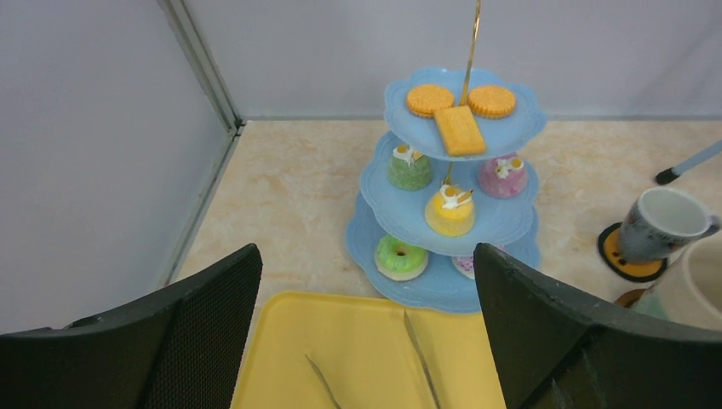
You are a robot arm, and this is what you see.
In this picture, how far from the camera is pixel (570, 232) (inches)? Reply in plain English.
The range from the camera to pixel (570, 232) is 20.0 inches.
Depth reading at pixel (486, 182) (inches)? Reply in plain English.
The scene depth at pixel (486, 182) is 16.6 inches.
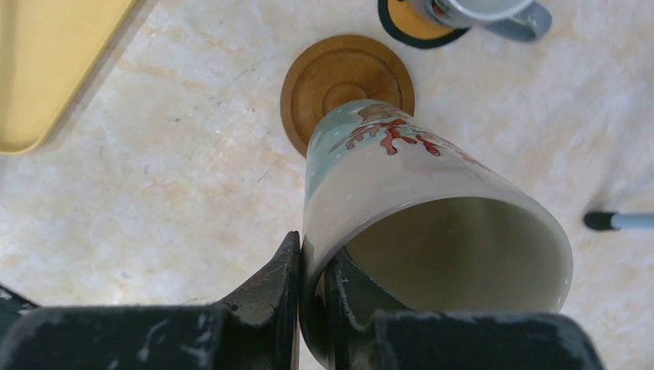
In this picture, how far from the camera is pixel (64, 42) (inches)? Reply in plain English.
The range from the camera to pixel (64, 42) is 10.5 inches.
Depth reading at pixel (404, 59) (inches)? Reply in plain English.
The scene depth at pixel (404, 59) is 11.3 inches.
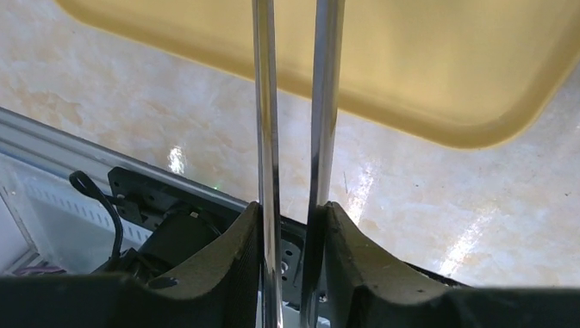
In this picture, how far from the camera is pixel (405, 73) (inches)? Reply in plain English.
The range from the camera to pixel (405, 73) is 7.9 inches.
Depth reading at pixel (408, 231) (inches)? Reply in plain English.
The scene depth at pixel (408, 231) is 10.7 inches.
